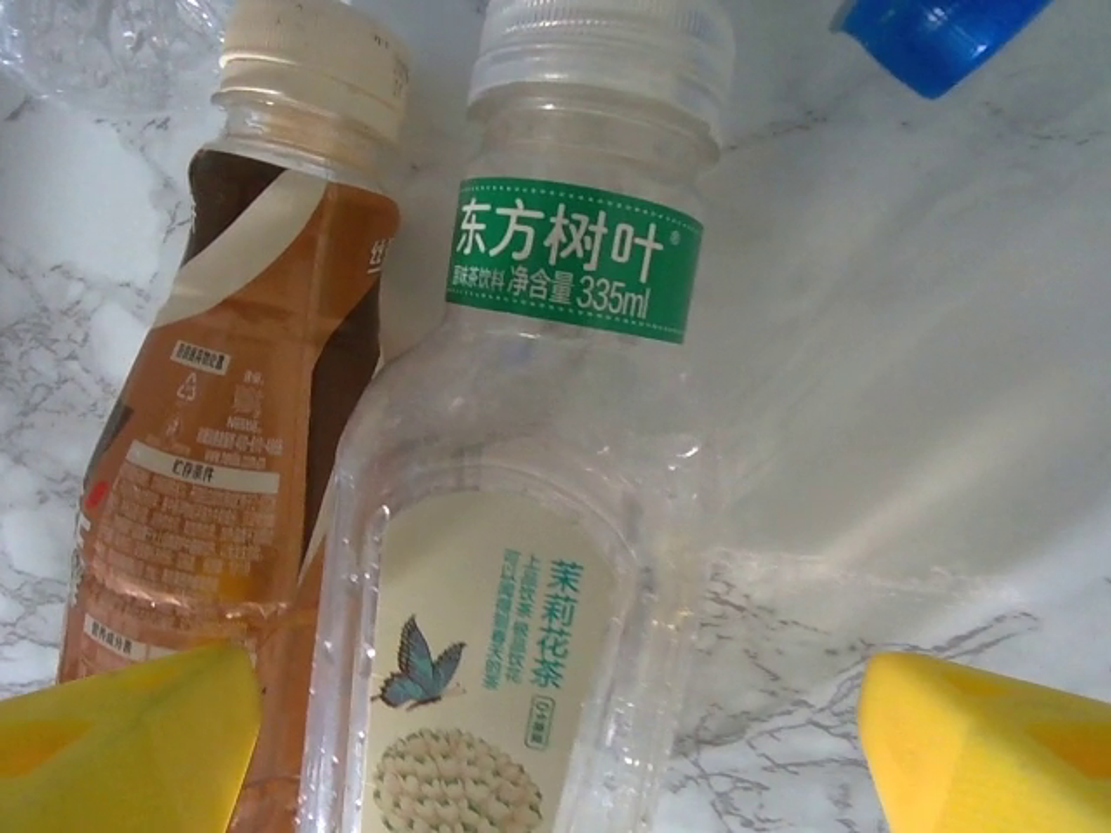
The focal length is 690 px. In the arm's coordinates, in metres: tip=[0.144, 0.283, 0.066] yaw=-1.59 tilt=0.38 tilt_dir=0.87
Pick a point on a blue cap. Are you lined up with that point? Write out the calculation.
Blue cap: at (931, 42)
Where the gripper would land: (559, 685)
Gap right in the picture ≈ 0.042 m
Gap up in the picture ≈ 0.086 m
Picture right, in the arm's axes = (cos(yaw), sin(yaw)) = (cos(-1.59), sin(-1.59)) = (-0.019, -1.000)
Picture up, in the arm's axes = (-sin(yaw), cos(yaw)) = (1.000, -0.019)
Move = gap right × picture right + gap up × picture up = 0.042 × (-0.019, -1.000) + 0.086 × (1.000, -0.019) = (0.085, -0.044) m
Goal = tip + move = (0.144, 0.283) + (0.085, -0.044) = (0.229, 0.239) m
Distance to move = √(0.085² + (-0.044)²) = 0.096 m
Lined up (within 0.02 m)? 0.096 ≥ 0.02, so no
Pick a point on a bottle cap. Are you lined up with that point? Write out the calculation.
Bottle cap: at (315, 52)
Where the gripper would land: (559, 685)
Gap right in the picture ≈ -0.050 m
Gap up in the picture ≈ 0.092 m
Picture right, in the arm's axes = (cos(yaw), sin(yaw)) = (cos(-1.59), sin(-1.59)) = (-0.019, -1.000)
Picture up, in the arm's axes = (-sin(yaw), cos(yaw)) = (1.000, -0.019)
Move = gap right × picture right + gap up × picture up = -0.050 × (-0.019, -1.000) + 0.092 × (1.000, -0.019) = (0.093, 0.048) m
Goal = tip + move = (0.144, 0.283) + (0.093, 0.048) = (0.237, 0.331) m
Distance to move = √(0.093² + 0.048²) = 0.105 m
Lined up (within 0.02 m)? 0.105 ≥ 0.02, so no
